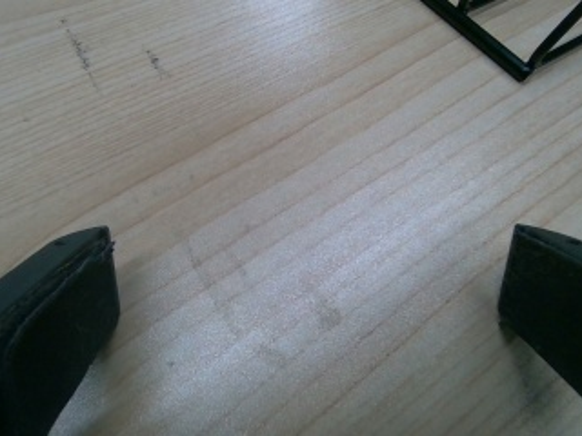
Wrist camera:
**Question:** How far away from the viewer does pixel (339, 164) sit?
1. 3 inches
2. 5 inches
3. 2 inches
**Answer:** 2. 5 inches

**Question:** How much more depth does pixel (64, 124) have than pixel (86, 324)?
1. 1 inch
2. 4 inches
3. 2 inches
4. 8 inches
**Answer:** 3. 2 inches

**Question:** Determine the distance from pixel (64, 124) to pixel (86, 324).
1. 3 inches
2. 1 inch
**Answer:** 1. 3 inches

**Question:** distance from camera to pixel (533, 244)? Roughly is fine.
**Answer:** 3 inches

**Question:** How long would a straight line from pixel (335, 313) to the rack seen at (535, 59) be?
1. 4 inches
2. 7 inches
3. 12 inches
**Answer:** 1. 4 inches

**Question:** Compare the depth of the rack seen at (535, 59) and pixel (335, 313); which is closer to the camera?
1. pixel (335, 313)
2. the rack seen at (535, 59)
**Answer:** 1. pixel (335, 313)

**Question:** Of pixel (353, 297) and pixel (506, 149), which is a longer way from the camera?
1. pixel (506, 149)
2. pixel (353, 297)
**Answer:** 1. pixel (506, 149)

